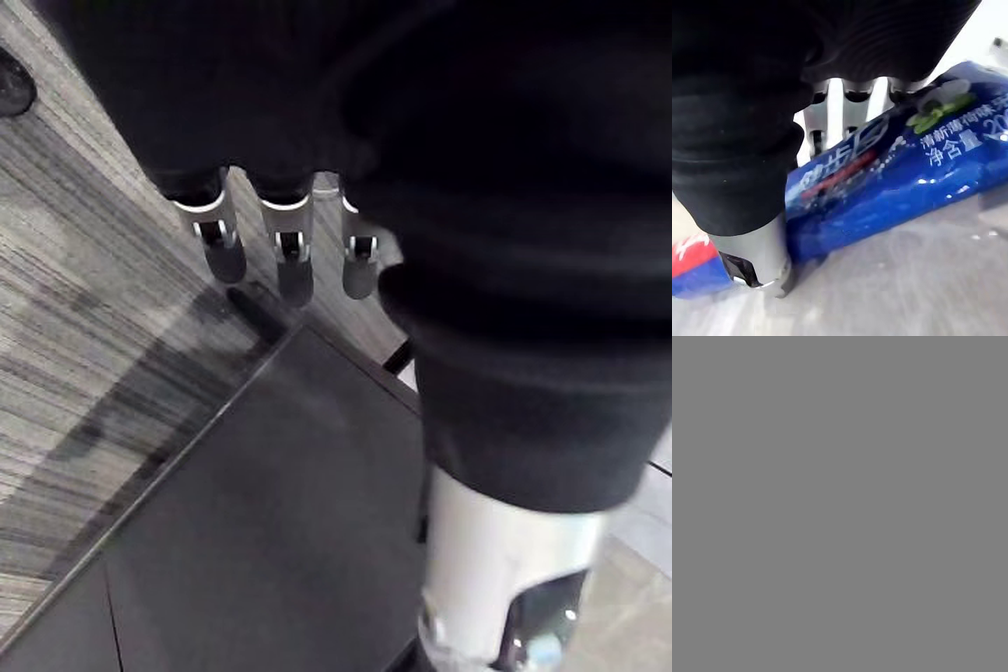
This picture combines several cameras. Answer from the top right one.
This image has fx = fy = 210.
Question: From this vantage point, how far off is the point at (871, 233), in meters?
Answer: About 0.093 m.

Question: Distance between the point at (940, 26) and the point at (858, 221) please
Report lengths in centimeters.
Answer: About 7.2 cm.

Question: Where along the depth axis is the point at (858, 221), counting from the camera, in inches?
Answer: About 3.6 in.

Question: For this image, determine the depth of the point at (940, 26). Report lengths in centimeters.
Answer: About 6.2 cm.

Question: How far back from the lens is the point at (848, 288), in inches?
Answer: About 4.0 in.

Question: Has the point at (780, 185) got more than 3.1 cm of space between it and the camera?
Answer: Yes.

